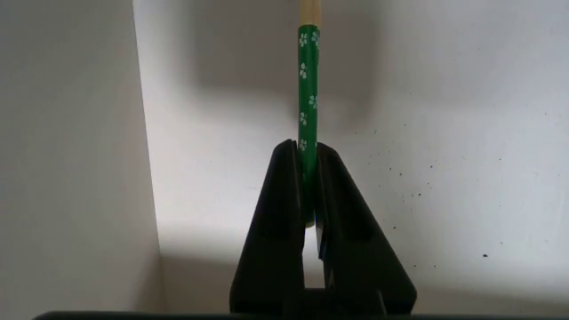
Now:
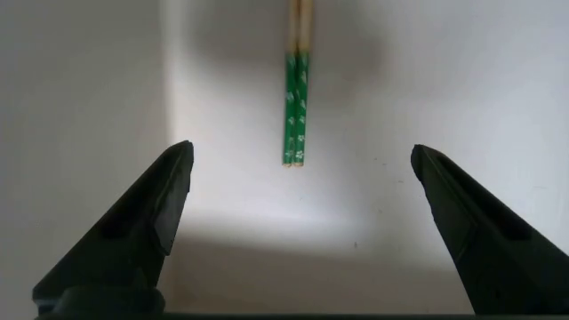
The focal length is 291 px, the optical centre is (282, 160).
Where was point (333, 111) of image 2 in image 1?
[342, 109]
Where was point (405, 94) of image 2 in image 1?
[432, 89]
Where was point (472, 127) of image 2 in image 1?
[512, 129]
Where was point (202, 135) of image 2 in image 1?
[181, 138]
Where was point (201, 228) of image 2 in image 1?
[185, 243]
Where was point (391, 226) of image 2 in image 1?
[407, 242]
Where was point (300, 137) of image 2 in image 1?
moved
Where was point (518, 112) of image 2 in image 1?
out of view
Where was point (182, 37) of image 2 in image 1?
[149, 15]
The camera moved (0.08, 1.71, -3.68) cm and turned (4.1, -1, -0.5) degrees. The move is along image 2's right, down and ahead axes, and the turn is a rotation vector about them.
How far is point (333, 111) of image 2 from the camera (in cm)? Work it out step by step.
Match in image 1: (342, 109)
Lens distortion: small
With the camera's turn undone = (342, 109) rotated by (-4.1, 1, 0.5) degrees = (347, 131)
Disparity in y = 131 − 111 = 20 px
Pixels from centre = 131 − 160 = -29 px
Depth = (focal length × move down − pixels from centre × move ahead) ÷ disparity = (291 × 1.71 − (-29) × (-3.68)) ÷ 20 = (497.61 − 106.72) ÷ 20 = 390.89 ÷ 20 = 19.5 cm
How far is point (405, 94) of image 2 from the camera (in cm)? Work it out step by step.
Match in image 1: (432, 89)
Lens distortion: small
With the camera's turn undone = (432, 89) rotated by (-4.1, 1, 0.5) degrees = (437, 111)
Disparity in x = 437 − 405 = 32 px
Pixels from centre = 437 − 282 = 155 px
Depth = (focal length × move right − pixels from centre × move ahead) ÷ disparity = (291 × 0.08 − 155 × (-3.68)) ÷ 32 = (23.28 − (-570.4)) ÷ 32 = 593.68 ÷ 32 = 18.6 cm
